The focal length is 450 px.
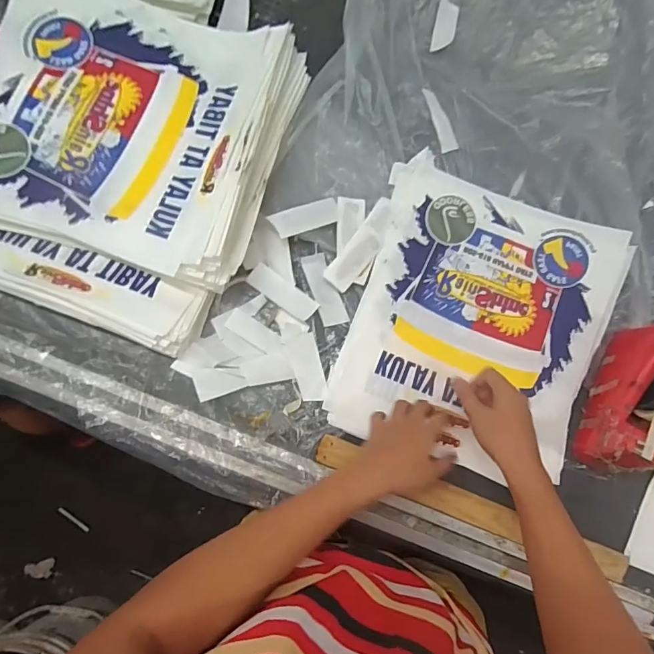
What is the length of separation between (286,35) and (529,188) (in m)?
0.39

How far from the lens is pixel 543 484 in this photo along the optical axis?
44.4 cm

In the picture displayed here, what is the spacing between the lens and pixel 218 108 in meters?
0.63

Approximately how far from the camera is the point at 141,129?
0.63m

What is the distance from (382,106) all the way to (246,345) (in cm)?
40.0

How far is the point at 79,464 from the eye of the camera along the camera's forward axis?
131.6cm

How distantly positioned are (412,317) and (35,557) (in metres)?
1.37

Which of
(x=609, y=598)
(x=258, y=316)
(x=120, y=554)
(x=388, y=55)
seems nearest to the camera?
(x=609, y=598)

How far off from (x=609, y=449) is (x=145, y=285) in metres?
0.62

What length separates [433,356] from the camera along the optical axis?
24.80 inches

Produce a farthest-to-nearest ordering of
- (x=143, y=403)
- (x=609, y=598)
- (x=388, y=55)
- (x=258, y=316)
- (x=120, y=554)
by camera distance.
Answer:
(x=120, y=554), (x=388, y=55), (x=258, y=316), (x=143, y=403), (x=609, y=598)

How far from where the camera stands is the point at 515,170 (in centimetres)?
69.8

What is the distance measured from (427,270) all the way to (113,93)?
47.9 centimetres

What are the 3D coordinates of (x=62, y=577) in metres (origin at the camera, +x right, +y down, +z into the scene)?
(-0.788, 0.754, 1.282)

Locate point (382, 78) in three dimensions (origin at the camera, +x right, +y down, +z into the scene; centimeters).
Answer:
(8.1, -35.2, 70.3)

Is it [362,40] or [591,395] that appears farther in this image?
[362,40]

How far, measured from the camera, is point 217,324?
0.62 meters

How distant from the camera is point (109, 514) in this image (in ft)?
4.37

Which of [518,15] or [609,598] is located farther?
[518,15]

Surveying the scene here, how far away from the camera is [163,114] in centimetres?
63.8

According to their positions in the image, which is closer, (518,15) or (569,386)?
(569,386)

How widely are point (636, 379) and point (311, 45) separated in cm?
67.1

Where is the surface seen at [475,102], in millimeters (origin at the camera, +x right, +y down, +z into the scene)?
(215, -316, 691)
